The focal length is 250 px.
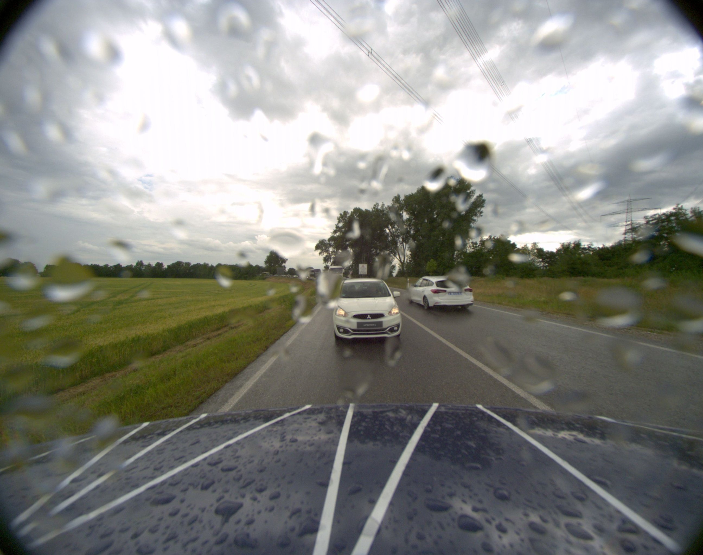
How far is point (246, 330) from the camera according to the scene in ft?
31.3

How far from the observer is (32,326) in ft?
36.0

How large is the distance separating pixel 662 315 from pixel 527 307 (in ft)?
12.8

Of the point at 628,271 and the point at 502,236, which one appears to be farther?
the point at 502,236

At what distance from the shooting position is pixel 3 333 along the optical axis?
947 centimetres

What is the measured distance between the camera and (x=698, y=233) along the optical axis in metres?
30.6

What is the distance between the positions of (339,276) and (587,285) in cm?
3356

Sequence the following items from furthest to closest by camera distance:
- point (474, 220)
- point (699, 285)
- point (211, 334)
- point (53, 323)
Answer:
point (474, 220) → point (699, 285) → point (53, 323) → point (211, 334)

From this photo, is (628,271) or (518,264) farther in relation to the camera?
(518,264)

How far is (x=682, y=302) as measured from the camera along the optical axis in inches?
422

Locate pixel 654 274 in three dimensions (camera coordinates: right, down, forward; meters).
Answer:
(34.42, -0.66, 28.21)

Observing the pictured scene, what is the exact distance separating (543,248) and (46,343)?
214 feet

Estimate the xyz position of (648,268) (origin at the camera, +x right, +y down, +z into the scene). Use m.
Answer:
(37.89, -1.48, 31.59)

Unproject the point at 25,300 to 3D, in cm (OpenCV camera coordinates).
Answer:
(-3050, 193, 2296)

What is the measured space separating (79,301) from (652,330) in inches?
1441

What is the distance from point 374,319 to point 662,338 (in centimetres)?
681

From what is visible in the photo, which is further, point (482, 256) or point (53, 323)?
point (482, 256)

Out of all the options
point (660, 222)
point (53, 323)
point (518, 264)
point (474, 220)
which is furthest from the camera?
point (474, 220)

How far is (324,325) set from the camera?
8590mm

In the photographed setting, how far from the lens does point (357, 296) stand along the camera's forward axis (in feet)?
29.0

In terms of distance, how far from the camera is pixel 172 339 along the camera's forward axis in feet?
28.1

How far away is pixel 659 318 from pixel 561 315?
2.46 m

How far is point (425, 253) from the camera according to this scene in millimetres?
71004
